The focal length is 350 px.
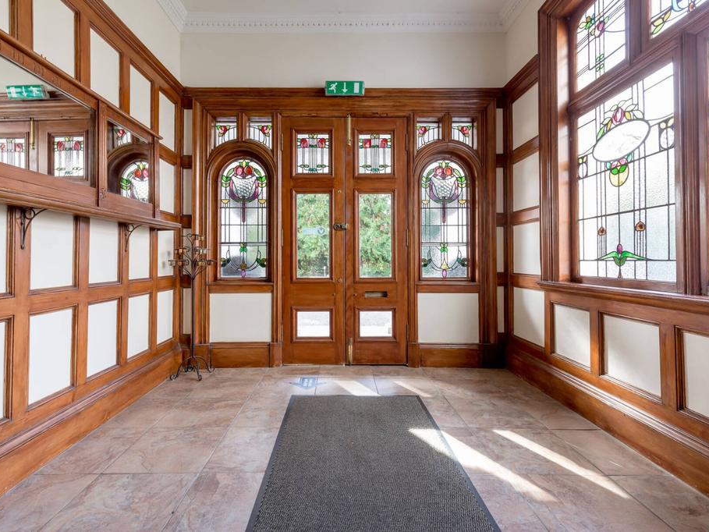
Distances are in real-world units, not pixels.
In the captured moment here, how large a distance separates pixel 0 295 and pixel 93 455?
110cm

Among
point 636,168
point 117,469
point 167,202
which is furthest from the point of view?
point 167,202

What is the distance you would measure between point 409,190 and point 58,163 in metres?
3.09

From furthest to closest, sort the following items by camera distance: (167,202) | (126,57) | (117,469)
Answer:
(167,202) > (126,57) > (117,469)

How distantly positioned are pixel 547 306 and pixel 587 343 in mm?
531

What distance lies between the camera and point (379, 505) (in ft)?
5.70

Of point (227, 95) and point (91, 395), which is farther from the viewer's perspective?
point (227, 95)

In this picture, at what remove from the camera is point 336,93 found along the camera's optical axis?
3970mm

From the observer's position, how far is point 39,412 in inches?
82.6

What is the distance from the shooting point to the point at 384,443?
233 cm

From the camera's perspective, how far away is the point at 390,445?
2308 mm

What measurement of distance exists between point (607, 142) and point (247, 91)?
351 centimetres

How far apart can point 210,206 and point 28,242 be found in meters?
2.05

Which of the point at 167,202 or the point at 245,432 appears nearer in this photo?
the point at 245,432

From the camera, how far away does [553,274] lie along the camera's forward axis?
3.14m

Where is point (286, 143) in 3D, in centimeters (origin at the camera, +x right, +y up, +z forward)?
(-78, 139, 404)

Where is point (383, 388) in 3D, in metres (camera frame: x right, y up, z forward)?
(0.27, -1.16, 3.37)

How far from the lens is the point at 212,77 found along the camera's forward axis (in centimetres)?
402

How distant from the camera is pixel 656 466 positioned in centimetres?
208

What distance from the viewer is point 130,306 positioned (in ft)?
10.0

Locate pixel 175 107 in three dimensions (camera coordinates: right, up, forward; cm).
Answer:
(-195, 173, 386)

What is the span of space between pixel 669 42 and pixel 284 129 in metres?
3.30

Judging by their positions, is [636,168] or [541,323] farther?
[541,323]
